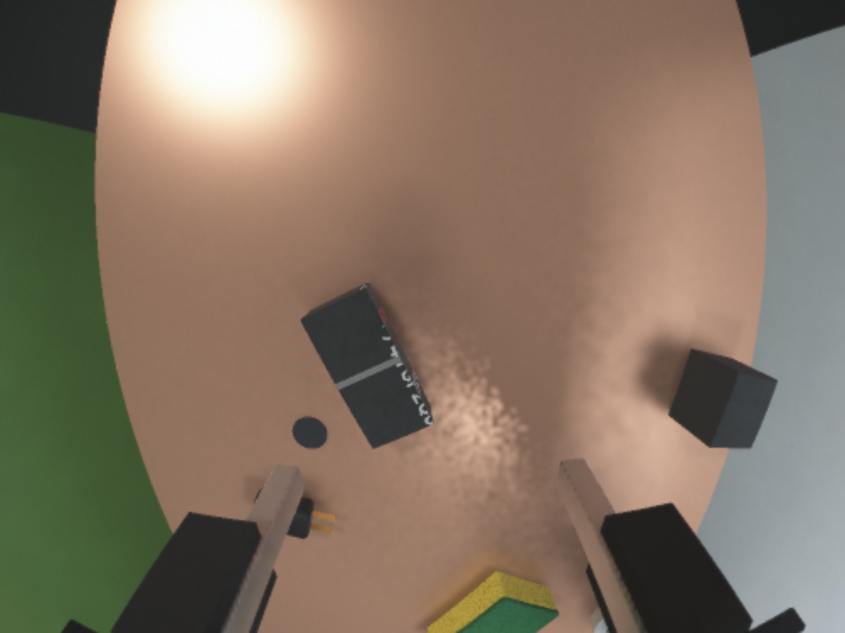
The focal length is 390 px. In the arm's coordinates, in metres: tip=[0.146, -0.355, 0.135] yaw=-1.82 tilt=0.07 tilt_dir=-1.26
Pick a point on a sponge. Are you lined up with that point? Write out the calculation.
Sponge: pixel (492, 620)
Spot straight below the gripper: (413, 339)
Error right in the picture: about 0.058 m
Error up in the picture: about -0.238 m
Picture right, in the arm's axes = (cos(yaw), sin(yaw)) = (cos(-1.82), sin(-1.82)) = (-0.247, -0.969)
Picture up, in the arm's axes = (-sin(yaw), cos(yaw)) = (0.969, -0.247)
Move = error right * picture right + error up * picture up = 0.058 * (-0.247, -0.969) + (-0.238) * (0.969, -0.247) = (-0.245, 0.003) m
New position = tip + move = (0.146, -0.355) + (-0.245, 0.003) = (-0.099, -0.352) m
Length of the move = sqrt((-0.245)^2 + 0.003^2) = 0.245 m
Lined up (within 0.02 m)? 0.245 >= 0.02, so no
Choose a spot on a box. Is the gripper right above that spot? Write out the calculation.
Box: pixel (369, 366)
Spot straight below the gripper: (413, 339)
Error right in the picture: about -0.024 m
Error up in the picture: about -0.006 m
Picture right, in the arm's axes = (cos(yaw), sin(yaw)) = (cos(-1.82), sin(-1.82)) = (-0.247, -0.969)
Picture up, in the arm's axes = (-sin(yaw), cos(yaw)) = (0.969, -0.247)
Move = error right * picture right + error up * picture up = -0.024 * (-0.247, -0.969) + (-0.006) * (0.969, -0.247) = (0.000, 0.025) m
New position = tip + move = (0.146, -0.355) + (0.000, 0.025) = (0.146, -0.330) m
Length of the move = sqrt(0.000^2 + 0.025^2) = 0.025 m
Lined up (within 0.02 m)? 0.025 >= 0.02, so no
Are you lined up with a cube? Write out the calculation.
Cube: pixel (721, 399)
Spot straight below the gripper: (413, 339)
Error right in the picture: about 0.205 m
Error up in the picture: about -0.038 m
Picture right, in the arm's axes = (cos(yaw), sin(yaw)) = (cos(-1.82), sin(-1.82)) = (-0.247, -0.969)
Picture up, in the arm's axes = (-sin(yaw), cos(yaw)) = (0.969, -0.247)
Move = error right * picture right + error up * picture up = 0.205 * (-0.247, -0.969) + (-0.038) * (0.969, -0.247) = (-0.087, -0.189) m
New position = tip + move = (0.146, -0.355) + (-0.087, -0.189) = (0.059, -0.544) m
Length of the move = sqrt((-0.087)^2 + (-0.189)^2) = 0.208 m
Lined up (within 0.02 m)? 0.208 >= 0.02, so no
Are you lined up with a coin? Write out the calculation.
Coin: pixel (310, 433)
Spot straight below the gripper: (413, 339)
Error right in the picture: about -0.070 m
Error up in the picture: about -0.061 m
Picture right, in the arm's axes = (cos(yaw), sin(yaw)) = (cos(-1.82), sin(-1.82)) = (-0.247, -0.969)
Picture up, in the arm's axes = (-sin(yaw), cos(yaw)) = (0.969, -0.247)
Move = error right * picture right + error up * picture up = -0.070 * (-0.247, -0.969) + (-0.061) * (0.969, -0.247) = (-0.042, 0.083) m
New position = tip + move = (0.146, -0.355) + (-0.042, 0.083) = (0.104, -0.272) m
Length of the move = sqrt((-0.042)^2 + 0.083^2) = 0.093 m
Lined up (within 0.02 m)? 0.093 >= 0.02, so no
